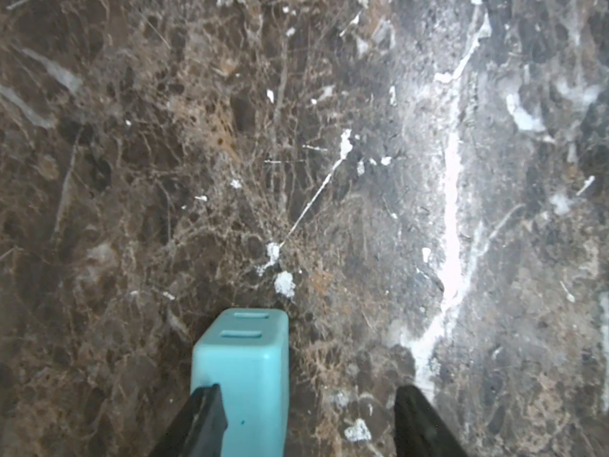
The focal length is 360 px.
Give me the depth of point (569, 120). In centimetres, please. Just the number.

14.5

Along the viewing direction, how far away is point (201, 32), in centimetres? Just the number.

13.1

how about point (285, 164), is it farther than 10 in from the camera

no

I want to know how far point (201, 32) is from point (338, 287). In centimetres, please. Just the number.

10.6

